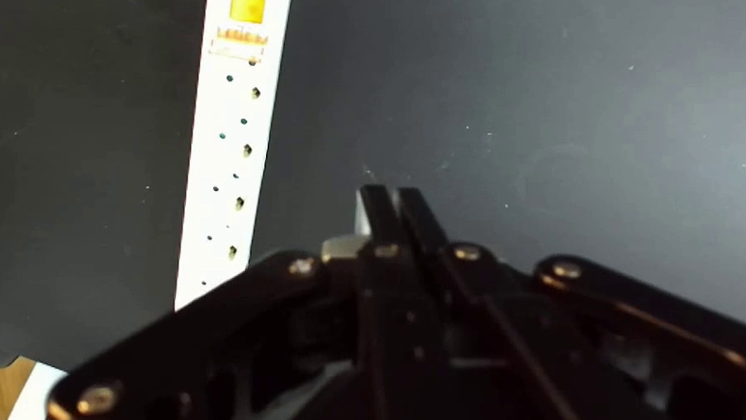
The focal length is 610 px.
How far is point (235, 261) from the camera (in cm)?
46.5
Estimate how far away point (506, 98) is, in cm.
42.2
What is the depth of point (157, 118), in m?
0.449
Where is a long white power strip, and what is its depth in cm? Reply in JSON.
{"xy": [225, 109], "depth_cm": 41.0}
